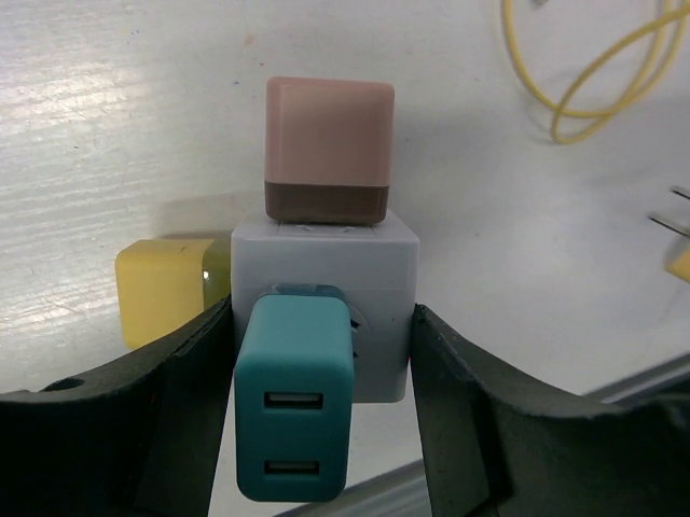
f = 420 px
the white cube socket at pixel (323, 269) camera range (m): 0.13
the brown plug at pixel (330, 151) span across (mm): 40
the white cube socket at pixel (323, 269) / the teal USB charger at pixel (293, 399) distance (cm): 5
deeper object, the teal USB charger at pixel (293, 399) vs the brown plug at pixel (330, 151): brown plug
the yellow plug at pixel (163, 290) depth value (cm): 15
